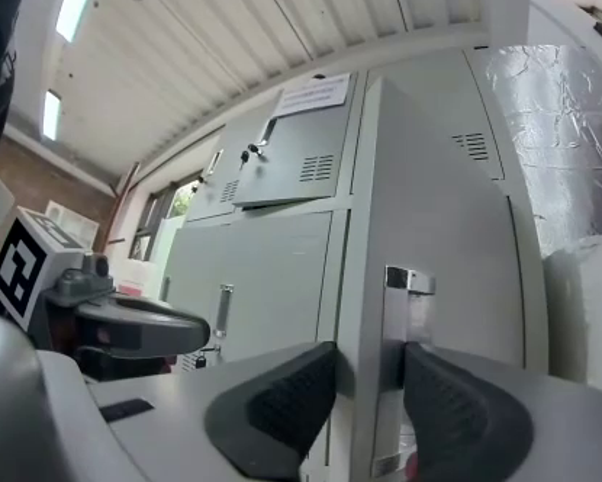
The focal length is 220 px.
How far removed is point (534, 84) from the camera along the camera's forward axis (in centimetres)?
24.4

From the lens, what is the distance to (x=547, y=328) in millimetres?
146

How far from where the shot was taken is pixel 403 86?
40.3cm

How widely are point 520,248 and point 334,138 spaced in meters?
0.41

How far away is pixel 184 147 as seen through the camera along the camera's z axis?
2729 millimetres

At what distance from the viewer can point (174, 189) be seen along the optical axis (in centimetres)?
350.9

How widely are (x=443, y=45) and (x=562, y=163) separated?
1406 millimetres

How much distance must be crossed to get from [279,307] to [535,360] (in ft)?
1.29

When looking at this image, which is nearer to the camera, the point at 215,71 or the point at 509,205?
the point at 509,205

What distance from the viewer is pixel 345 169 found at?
40.9cm

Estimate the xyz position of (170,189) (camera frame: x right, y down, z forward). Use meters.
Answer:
(-2.206, -0.818, 3.596)

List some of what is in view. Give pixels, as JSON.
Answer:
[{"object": "locker door", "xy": [431, 209]}]

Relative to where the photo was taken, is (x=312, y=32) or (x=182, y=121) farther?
(x=182, y=121)

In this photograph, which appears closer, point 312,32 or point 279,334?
point 279,334

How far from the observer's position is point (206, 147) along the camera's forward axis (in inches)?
96.81

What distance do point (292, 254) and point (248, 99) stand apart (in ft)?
6.35

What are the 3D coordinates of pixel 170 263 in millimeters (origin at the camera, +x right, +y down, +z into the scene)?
(-399, 68, 665)

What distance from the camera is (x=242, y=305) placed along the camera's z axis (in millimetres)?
444
